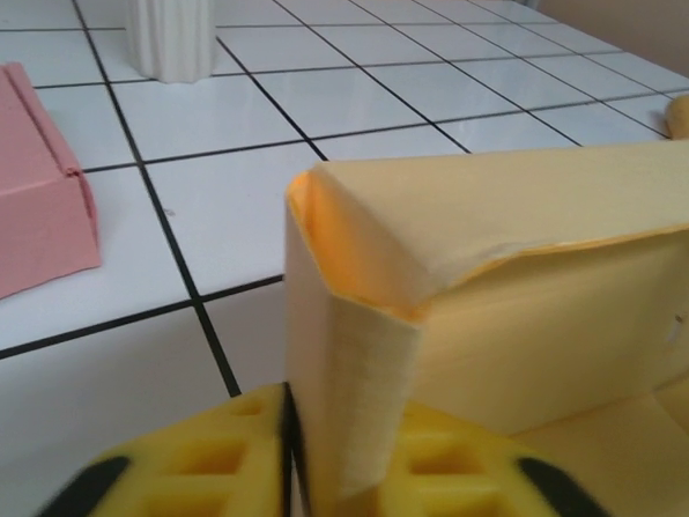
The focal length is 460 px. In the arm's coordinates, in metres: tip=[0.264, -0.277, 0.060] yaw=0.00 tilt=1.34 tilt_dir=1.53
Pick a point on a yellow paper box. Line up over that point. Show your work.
Yellow paper box: at (527, 309)
Where the gripper would land: (323, 408)
Error right in the image ~ 0.056 m
Error up in the image ~ 0.034 m
Image right, in the arm's axes = (cos(yaw), sin(yaw)) = (cos(0.00), sin(0.00)) = (1.000, 0.000)
Image up, in the arm's axes = (-sin(yaw), cos(yaw)) = (0.000, 1.000)
Move = error right * image right + error up * image up = 0.056 * (1.000, 0.000) + 0.034 * (0.000, 1.000) = (0.056, 0.034) m
Target = tip + move = (0.264, -0.277) + (0.056, 0.034) = (0.320, -0.243) m
Length of the move = sqrt(0.056**2 + 0.034**2) = 0.066 m
Already lined up (within 0.02 m)? 0.066 >= 0.02, so no
